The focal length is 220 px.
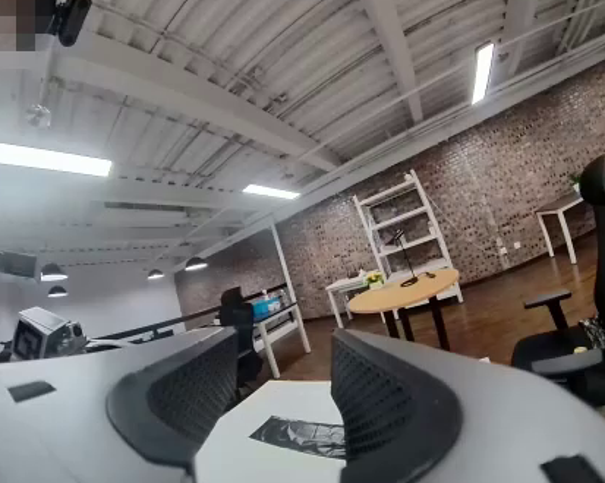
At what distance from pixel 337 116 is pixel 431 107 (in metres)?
1.71

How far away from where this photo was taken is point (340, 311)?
4310mm

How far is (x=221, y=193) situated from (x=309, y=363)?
10.081 feet

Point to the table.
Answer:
[252, 480]

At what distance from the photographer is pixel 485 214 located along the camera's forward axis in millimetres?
2932

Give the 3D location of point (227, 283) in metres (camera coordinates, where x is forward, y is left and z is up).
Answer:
(5.968, 2.067, -1.198)

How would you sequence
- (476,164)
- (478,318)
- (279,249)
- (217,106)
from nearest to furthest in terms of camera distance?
(217,106) < (478,318) < (476,164) < (279,249)

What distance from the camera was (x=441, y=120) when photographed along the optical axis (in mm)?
2904

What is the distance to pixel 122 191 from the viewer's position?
7.568 ft

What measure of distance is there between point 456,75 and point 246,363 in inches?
169.69

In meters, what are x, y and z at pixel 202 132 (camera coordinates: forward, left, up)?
(2.180, 1.132, 1.237)

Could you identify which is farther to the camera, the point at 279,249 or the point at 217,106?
the point at 279,249

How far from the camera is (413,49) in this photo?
180.3 centimetres

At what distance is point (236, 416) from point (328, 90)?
112.77 inches

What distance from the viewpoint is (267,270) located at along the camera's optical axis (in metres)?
5.22

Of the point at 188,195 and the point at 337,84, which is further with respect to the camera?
the point at 188,195

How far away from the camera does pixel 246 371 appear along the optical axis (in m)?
1.74

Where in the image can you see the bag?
(303, 435)

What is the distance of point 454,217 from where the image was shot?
10.471 feet
